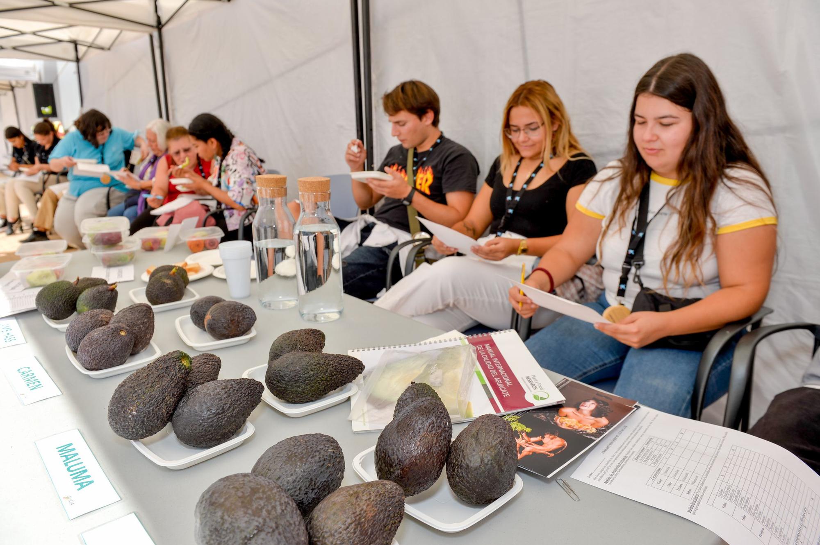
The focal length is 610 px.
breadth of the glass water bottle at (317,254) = 3.2 inches.
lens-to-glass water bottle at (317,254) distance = 44.0 inches.
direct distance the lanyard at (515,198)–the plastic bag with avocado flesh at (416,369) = 45.5 inches.
